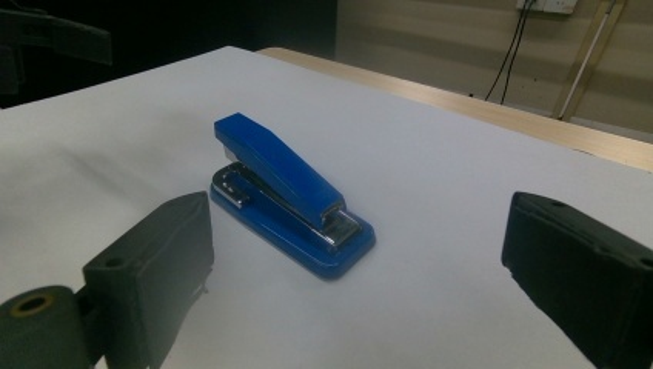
Does the surface at (358, 148) appear closer to the camera than the surface at (94, 246) in this picture? Answer yes or no.
=> No.
Does the surface at (271, 33) appear closer to the camera than the surface at (219, 329) in this picture? Answer yes or no.
=> No.
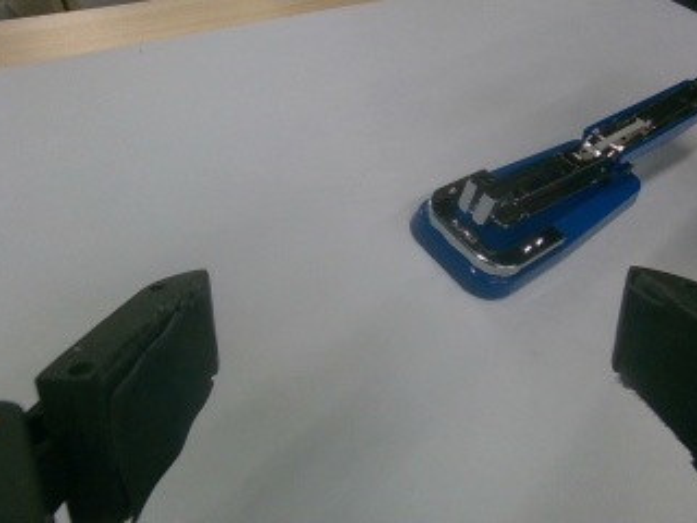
Does the surface at (157, 273) appear closer to the camera than the surface at (682, 55) in this picture? Answer yes or no.
=> Yes.
Does the surface at (210, 449) appear closer to the camera than the surface at (482, 323) in this picture? Answer yes or no.
=> Yes.
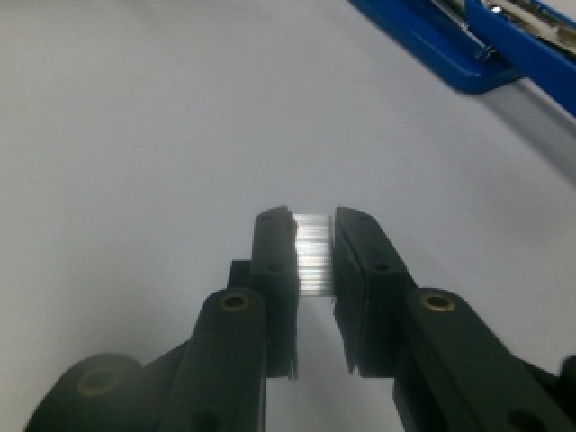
Does the surface at (459, 101) appear closer to the camera than the surface at (503, 220) in this picture? Answer yes or no.
=> No.
Does the surface at (281, 306) appear closer to the camera than the surface at (531, 184) in this picture? Answer yes or no.
=> Yes.
